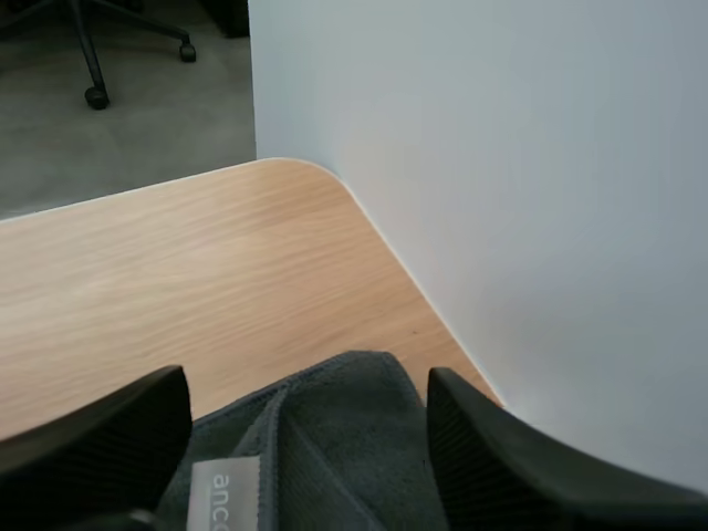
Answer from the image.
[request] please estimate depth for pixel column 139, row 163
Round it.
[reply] Approx. 1.25 m
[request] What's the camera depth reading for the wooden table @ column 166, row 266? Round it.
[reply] Approx. 0.23 m
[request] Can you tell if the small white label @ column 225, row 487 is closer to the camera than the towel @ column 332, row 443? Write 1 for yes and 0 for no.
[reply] 1
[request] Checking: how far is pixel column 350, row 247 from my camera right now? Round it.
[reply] Approx. 0.26 m
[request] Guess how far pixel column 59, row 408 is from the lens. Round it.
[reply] Approx. 0.18 m
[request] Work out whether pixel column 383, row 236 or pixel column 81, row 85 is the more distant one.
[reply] Pixel column 81, row 85
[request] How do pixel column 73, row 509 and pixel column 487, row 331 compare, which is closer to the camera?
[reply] Pixel column 73, row 509
